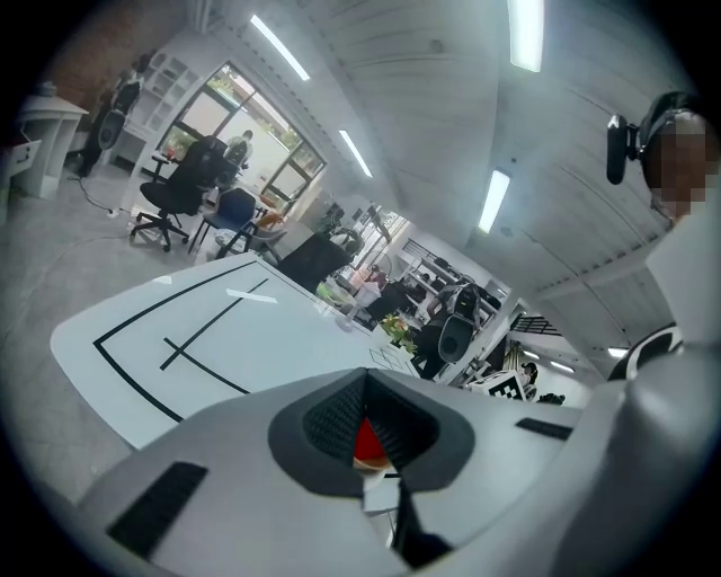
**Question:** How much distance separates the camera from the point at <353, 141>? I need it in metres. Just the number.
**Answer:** 2.42

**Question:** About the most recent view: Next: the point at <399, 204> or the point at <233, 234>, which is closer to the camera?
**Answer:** point at <233, 234>

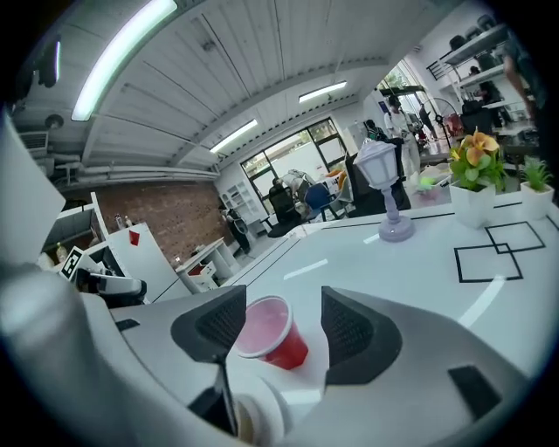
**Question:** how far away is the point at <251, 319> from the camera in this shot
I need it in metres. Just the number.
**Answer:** 0.13

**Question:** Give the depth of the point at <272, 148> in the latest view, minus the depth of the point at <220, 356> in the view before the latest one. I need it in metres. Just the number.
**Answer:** 3.79

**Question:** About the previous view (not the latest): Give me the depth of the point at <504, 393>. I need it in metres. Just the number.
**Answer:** 0.17

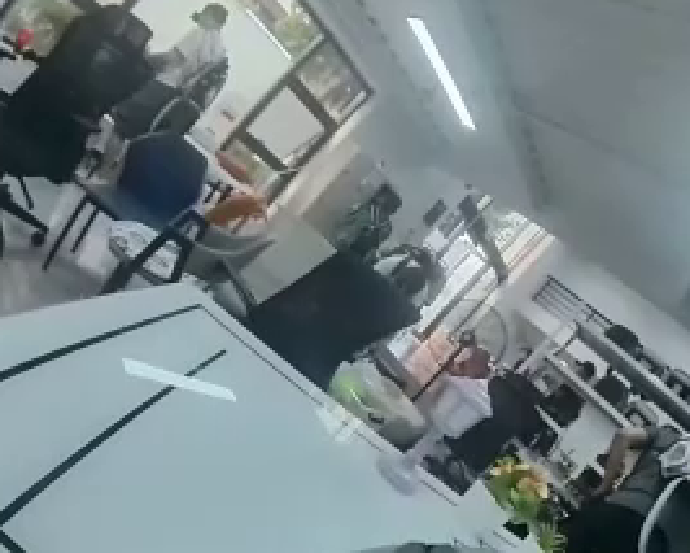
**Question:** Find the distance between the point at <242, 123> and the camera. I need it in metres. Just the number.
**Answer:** 4.38

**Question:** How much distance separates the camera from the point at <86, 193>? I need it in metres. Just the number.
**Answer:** 1.64

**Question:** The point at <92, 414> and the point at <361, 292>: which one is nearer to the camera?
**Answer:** point at <92, 414>

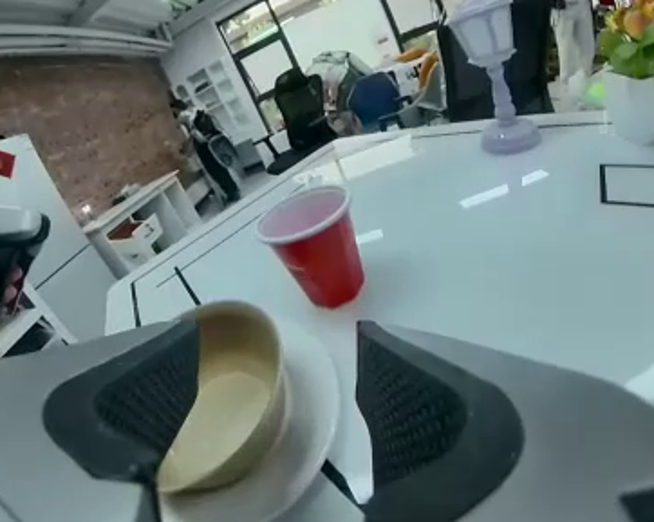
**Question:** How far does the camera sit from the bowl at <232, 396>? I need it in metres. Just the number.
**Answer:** 0.17

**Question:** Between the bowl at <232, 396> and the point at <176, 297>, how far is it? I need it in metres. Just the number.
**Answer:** 0.19

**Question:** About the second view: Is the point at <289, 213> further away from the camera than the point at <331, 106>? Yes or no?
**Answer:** no

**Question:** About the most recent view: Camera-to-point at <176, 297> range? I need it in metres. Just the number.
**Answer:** 0.30

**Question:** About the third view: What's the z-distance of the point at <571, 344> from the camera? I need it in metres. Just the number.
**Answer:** 3.28

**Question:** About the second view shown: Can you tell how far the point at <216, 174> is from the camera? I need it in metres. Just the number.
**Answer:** 3.82

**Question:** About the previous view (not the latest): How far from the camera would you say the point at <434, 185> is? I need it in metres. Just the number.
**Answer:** 5.37

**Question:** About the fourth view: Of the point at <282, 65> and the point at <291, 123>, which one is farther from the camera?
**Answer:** point at <282, 65>

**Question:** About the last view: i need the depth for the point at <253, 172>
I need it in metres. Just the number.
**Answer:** 4.15

